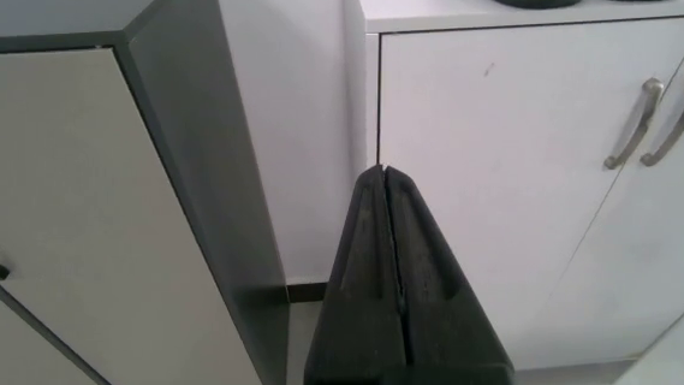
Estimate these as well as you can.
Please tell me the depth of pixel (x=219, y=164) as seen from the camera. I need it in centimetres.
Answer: 39.7 centimetres
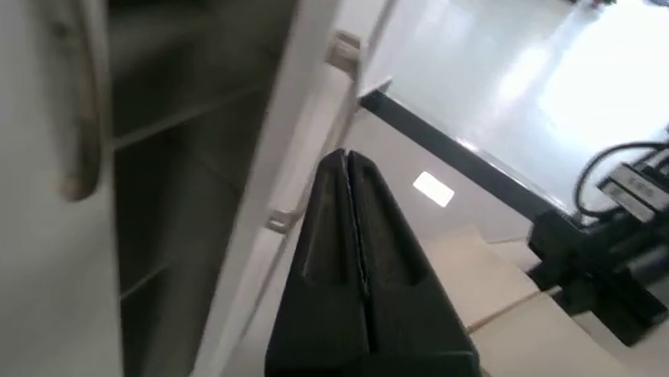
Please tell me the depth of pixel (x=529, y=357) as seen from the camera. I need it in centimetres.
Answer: 26.8 centimetres
